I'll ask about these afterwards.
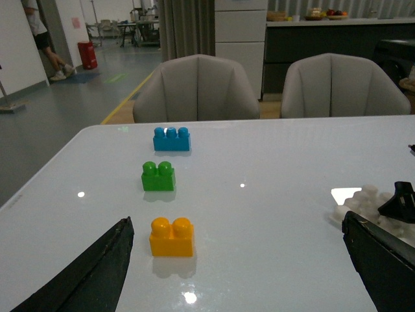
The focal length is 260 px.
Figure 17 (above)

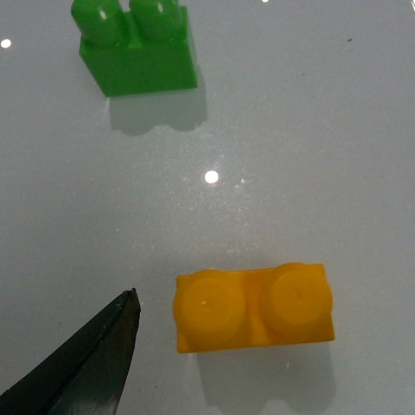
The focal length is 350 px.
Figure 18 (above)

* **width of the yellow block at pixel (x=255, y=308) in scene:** 3 cm.
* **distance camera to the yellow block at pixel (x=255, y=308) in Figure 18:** 14 cm.
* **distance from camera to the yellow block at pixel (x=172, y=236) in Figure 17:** 39 cm.
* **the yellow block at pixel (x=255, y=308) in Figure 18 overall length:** 6 cm.
